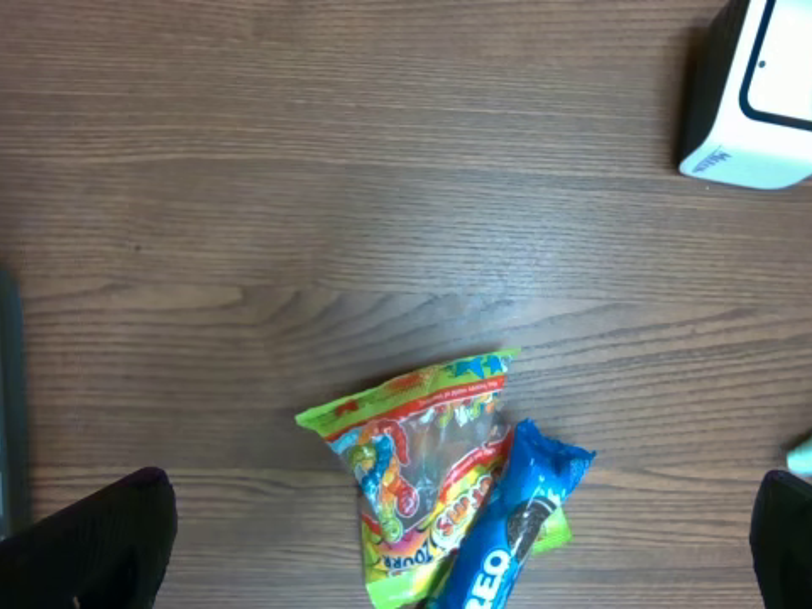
Lateral shift needed to align the end effector with the white barcode scanner at (789, 48)? Answer in a sentence.
I'd say 20.7 centimeters right.
If the gripper were to line up with the blue Oreo pack at (548, 464), would it shift left or right? Answer in a sentence.
It's right for the blue Oreo pack at (548, 464).
if the hand moves 40 centimeters straight ahead, does it still fall short of the blue Oreo pack at (548, 464)
Write 1 for yes and 0 for no.
0
Under 45 centimeters from my fingertips to the gummy bag at (416, 433)? Write 1 for yes and 0 for no.
1
How far must the end effector move forward until its tips are level with the white barcode scanner at (789, 48)? Answer in a sentence.
I'd say 30.5 centimeters.
